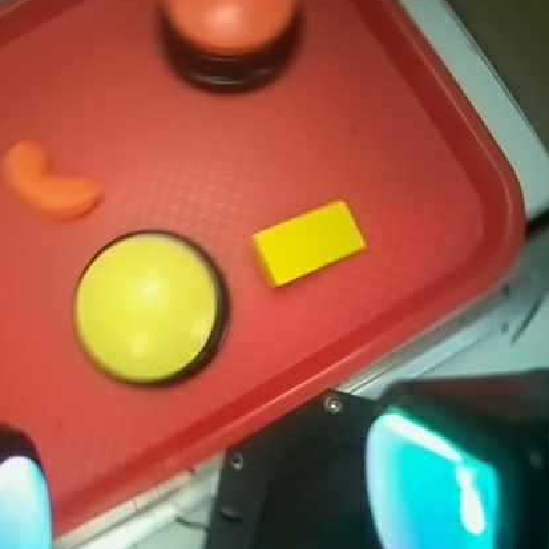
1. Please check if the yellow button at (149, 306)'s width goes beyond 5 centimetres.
Yep
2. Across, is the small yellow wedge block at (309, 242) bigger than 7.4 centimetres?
Nope
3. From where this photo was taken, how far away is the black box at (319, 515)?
The camera is 18.6 centimetres from the black box at (319, 515).
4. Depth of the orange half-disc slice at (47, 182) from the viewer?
Depth: 26.0 centimetres.
